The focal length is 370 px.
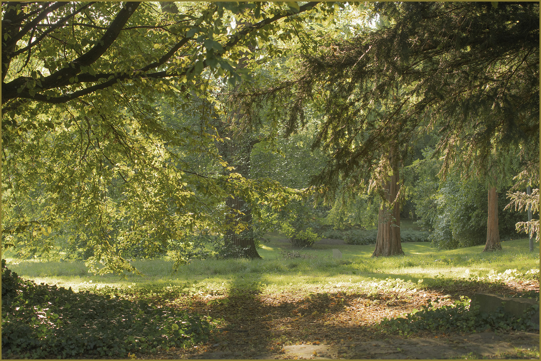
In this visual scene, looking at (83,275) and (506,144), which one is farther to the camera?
(83,275)

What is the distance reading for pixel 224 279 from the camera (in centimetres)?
1048

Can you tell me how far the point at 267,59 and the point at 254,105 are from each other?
0.87 m

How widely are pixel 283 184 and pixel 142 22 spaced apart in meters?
8.53

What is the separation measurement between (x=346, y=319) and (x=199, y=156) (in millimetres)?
9653

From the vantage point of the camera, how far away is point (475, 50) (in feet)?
17.9

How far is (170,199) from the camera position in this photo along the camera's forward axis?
741 centimetres

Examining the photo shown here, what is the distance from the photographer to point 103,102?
5750 millimetres

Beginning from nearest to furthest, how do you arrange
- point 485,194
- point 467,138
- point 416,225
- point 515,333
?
point 515,333, point 467,138, point 485,194, point 416,225

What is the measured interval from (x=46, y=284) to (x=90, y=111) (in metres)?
3.66

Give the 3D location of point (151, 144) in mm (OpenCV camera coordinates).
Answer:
(-2390, -716, 7465)

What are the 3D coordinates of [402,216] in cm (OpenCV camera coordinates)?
(1455, 395, 4084)

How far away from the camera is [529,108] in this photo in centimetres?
511

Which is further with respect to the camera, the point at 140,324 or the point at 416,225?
the point at 416,225

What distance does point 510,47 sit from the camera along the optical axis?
520 cm

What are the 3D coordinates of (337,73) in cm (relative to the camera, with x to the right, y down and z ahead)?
(109, -174, 604)

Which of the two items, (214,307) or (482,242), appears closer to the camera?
(214,307)

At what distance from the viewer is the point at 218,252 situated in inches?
565

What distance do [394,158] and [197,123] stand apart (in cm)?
949

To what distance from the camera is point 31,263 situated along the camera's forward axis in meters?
17.6

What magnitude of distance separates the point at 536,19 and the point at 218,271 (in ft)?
33.1

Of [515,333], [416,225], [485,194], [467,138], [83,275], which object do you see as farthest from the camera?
[416,225]

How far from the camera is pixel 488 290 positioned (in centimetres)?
655
